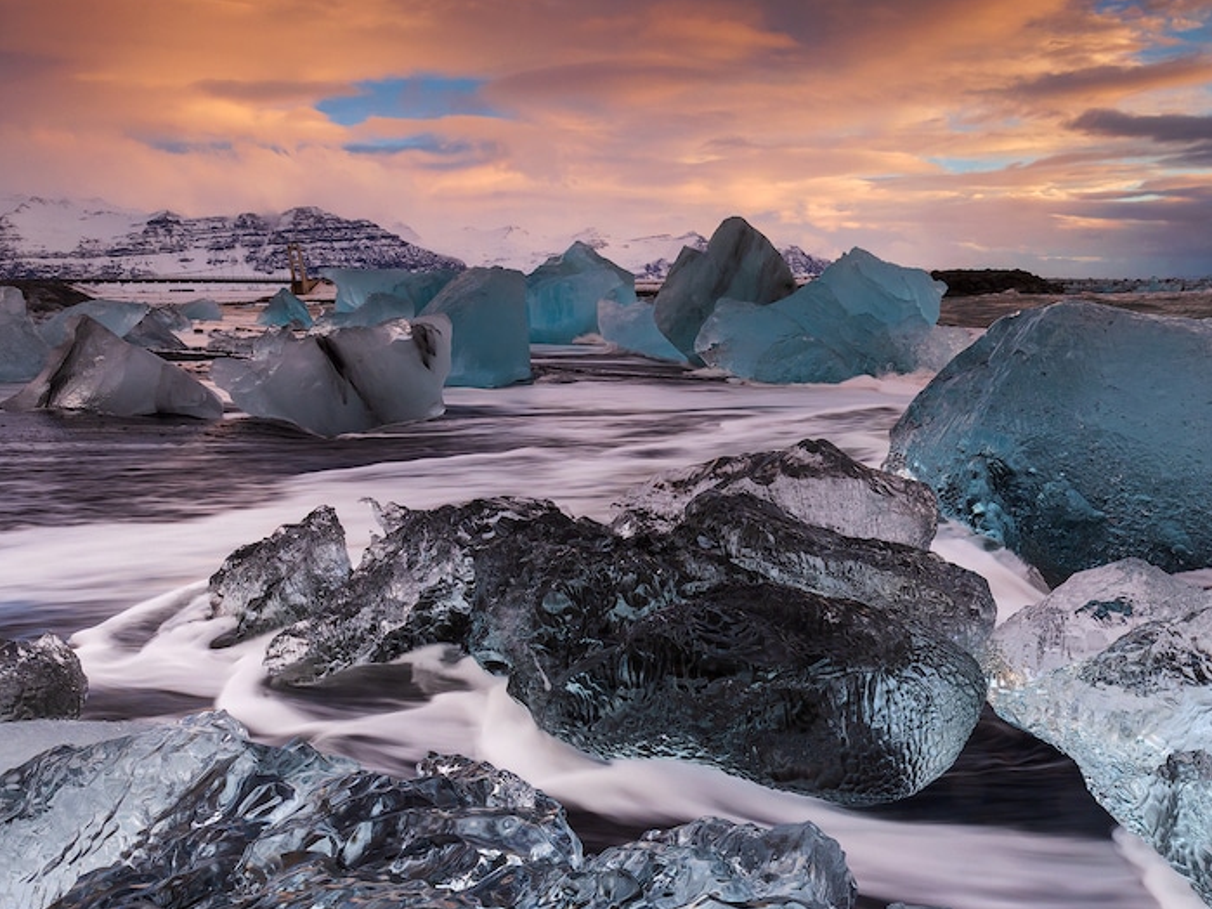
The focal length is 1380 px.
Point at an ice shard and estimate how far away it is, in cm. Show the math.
Position in the image: (680, 637)
Endpoints: (274, 637), (980, 682)
Span in pixels = sqrt((980 - 274)**2 + (682 - 637)**2) = 707 px
True span ~ 107.5 cm
Distance = focal length * true span / span in pixels = 1380 * 107.5 / 707 = 209.8 cm
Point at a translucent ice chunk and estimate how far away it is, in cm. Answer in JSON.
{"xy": [1131, 441], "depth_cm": 315.0}
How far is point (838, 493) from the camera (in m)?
2.898
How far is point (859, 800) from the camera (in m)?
1.950
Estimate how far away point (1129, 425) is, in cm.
315.0
